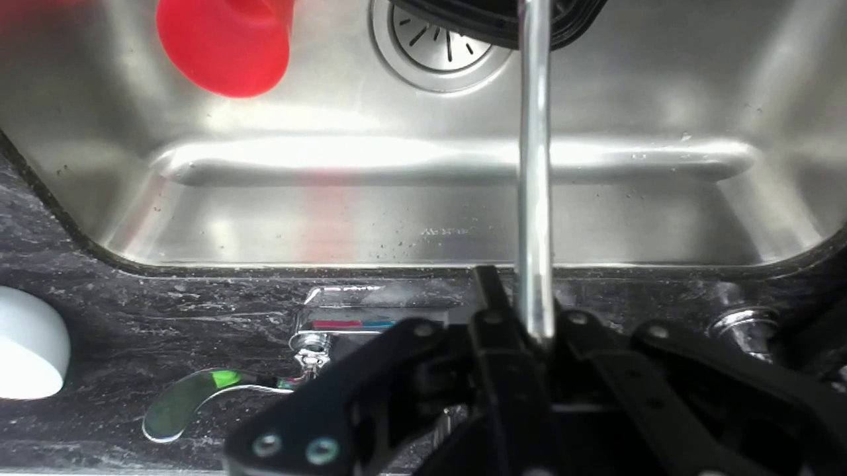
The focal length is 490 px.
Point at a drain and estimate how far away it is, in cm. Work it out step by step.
Pixel: (445, 61)
Edges: (372, 31), (486, 78)
Size in pixels = sqrt((486 - 372)^2 + (78 - 31)^2) = 123 px
Actual size ≈ 9.8 cm
Depth = focal length * actual size / size in pixels = 490 * 9.8 / 123 = 39.0 cm
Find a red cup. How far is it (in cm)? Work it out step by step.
Pixel: (225, 37)
Edges: (164, 48), (289, 48)
Size in pixels = 289 - 164 = 125 px
Actual size ≈ 7.5 cm
Depth = focal length * actual size / size in pixels = 490 * 7.5 / 125 = 29.4 cm
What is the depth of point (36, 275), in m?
0.367
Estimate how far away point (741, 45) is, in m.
0.367
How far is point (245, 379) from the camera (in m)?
0.437
